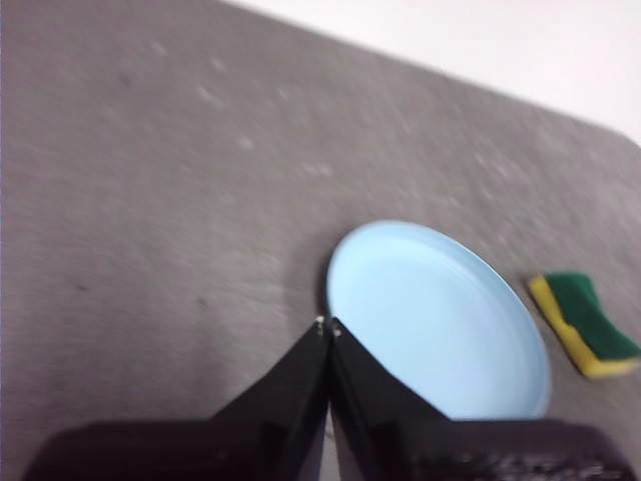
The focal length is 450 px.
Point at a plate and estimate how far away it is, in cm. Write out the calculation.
Position in the image: (441, 320)
Opposite edges: (342, 240), (546, 405)
Apparent span = √((546 − 342)² + (405 − 240)²) = 262 px
Physical span ≈ 20.8 cm
Depth = focal length × physical span ÷ apparent span = 450 × 20.8 ÷ 262 = 35.7 cm
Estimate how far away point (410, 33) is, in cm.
75.5
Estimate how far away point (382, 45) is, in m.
0.762
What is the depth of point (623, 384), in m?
0.444
